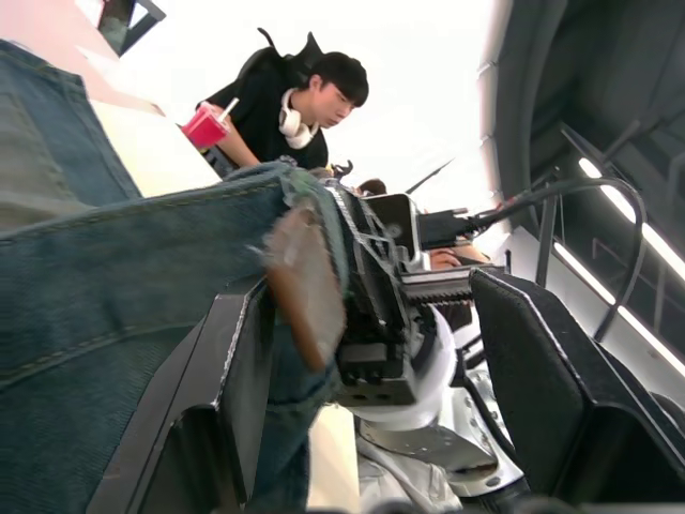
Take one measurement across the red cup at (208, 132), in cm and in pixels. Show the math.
Actual size: about 6.9 cm
Endpoints: (194, 116), (216, 142)
Size in the image = sqrt((216 - 194)^2 + (142 - 116)^2) = 34 px
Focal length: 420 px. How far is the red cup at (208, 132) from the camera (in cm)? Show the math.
Distance from the camera = focal length * actual size / size in the image = 420 * 6.9 / 34 = 85.2 cm
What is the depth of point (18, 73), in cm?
31.8
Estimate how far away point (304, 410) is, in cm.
11.5
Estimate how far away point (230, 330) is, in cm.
7.0
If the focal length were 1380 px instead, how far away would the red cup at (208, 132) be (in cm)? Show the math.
Distance from the camera = focal length * actual size / size in the image = 1380 * 6.9 / 34 = 280.1 cm
